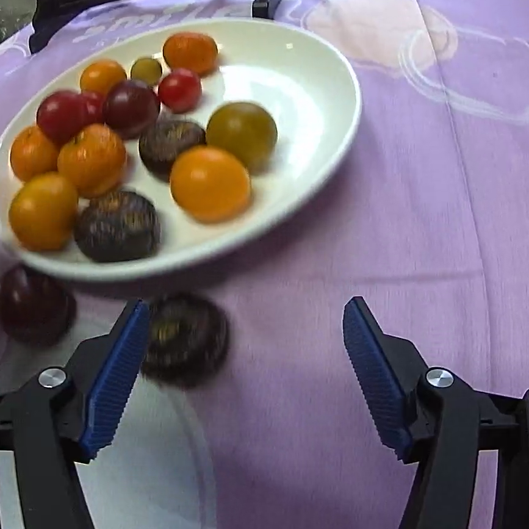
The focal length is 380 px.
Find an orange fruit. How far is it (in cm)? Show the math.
Position in the image: (210, 182)
Edges: (178, 158), (242, 211)
Span in the image = √((242 − 178)² + (211 − 158)²) = 83 px
Real span ≈ 4.0 cm
Depth = focal length × real span ÷ span in the image = 380 × 4.0 ÷ 83 = 18.3 cm
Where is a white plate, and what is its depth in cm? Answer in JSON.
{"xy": [277, 66], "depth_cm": 27.0}
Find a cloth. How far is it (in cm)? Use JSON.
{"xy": [518, 215], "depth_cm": 16.8}
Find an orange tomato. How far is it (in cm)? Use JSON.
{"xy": [44, 207], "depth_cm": 16.3}
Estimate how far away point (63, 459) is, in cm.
5.1
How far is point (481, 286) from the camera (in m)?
0.150
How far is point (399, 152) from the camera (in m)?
0.212
